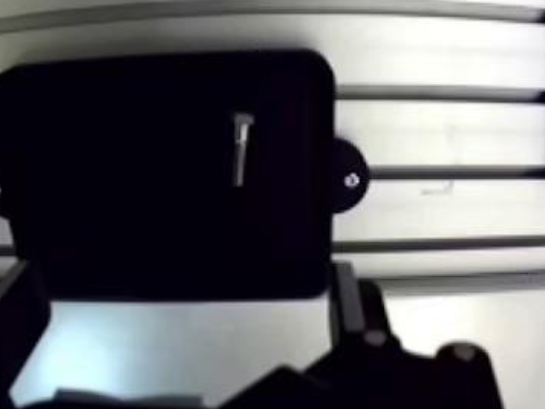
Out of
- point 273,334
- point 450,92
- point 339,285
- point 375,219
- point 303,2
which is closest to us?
point 339,285

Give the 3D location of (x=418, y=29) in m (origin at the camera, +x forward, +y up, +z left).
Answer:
(0.313, 0.098, -0.082)

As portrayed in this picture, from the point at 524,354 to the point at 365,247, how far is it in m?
0.15

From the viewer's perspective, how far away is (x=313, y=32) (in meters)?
0.32

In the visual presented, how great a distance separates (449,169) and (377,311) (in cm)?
23.1

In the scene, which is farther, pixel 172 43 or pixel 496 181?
pixel 496 181

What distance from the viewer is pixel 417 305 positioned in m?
0.38

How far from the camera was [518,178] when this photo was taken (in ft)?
1.15

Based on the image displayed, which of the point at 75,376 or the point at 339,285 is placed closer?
the point at 339,285

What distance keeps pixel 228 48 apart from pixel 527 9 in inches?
7.02

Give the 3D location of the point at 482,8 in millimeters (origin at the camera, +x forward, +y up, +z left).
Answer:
(313, 115, -122)

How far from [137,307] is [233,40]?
0.18 metres

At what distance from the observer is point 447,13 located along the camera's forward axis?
0.31 meters

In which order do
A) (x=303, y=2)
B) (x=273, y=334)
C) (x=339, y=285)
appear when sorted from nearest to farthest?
(x=339, y=285), (x=303, y=2), (x=273, y=334)

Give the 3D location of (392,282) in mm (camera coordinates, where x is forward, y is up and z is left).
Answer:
(381, -52, -79)

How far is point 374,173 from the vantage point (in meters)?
0.35

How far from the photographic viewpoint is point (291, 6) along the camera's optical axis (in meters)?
0.31

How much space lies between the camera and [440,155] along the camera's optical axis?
344 mm

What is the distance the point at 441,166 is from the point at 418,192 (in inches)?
0.86

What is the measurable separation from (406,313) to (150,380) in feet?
0.61

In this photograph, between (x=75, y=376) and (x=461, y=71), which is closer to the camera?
(x=461, y=71)

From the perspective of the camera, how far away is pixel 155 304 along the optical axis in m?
0.37

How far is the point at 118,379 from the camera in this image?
1.330ft
